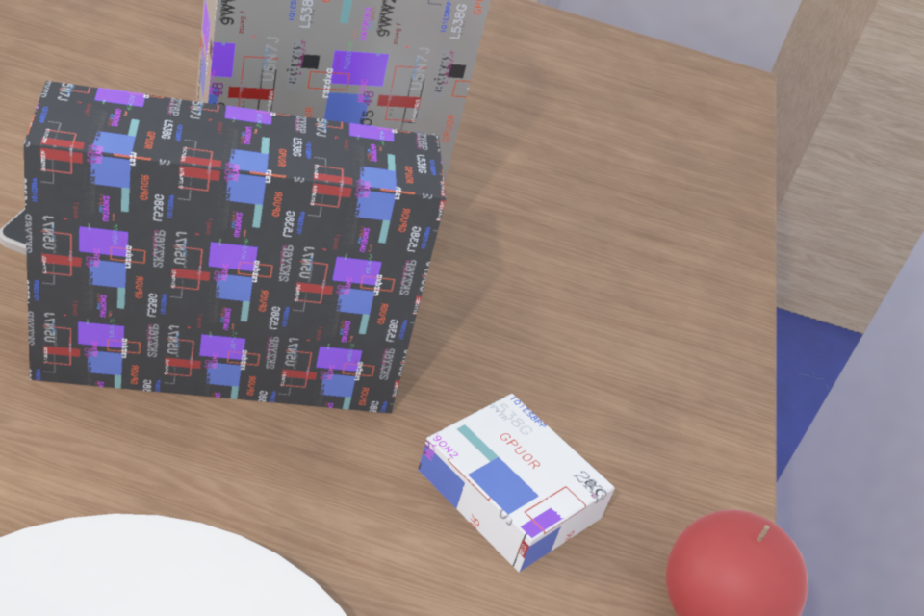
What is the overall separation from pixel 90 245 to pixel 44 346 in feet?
0.256

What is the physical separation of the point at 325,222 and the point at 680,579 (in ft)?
0.848

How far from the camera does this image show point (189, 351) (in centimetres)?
66.3

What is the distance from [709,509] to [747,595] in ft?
0.392

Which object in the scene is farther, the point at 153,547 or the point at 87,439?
the point at 87,439

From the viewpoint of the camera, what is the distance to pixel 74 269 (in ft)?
2.030

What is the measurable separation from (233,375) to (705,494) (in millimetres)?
290

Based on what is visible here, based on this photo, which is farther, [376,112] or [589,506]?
[376,112]

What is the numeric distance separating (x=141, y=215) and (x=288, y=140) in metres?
0.084

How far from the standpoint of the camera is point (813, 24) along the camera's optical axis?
2157 mm

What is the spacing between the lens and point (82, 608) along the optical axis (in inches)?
22.05

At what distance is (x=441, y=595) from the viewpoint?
0.619 m

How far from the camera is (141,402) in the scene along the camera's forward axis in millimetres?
674

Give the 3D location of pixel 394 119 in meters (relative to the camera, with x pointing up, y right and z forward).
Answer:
(0.117, -0.042, 0.739)

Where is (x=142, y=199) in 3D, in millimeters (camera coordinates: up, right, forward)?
(54, -159, 593)

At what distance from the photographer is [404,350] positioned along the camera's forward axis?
0.675 meters

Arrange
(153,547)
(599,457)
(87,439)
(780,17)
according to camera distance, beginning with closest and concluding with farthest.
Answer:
1. (153,547)
2. (87,439)
3. (599,457)
4. (780,17)

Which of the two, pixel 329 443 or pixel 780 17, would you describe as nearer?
pixel 329 443

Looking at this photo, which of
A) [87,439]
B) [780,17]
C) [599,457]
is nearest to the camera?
[87,439]

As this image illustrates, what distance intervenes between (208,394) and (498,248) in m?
0.260

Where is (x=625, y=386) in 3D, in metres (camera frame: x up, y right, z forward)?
(-0.051, 0.106, 0.774)

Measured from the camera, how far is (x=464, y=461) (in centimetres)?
65.4

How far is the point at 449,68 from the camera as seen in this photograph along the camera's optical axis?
0.723 metres
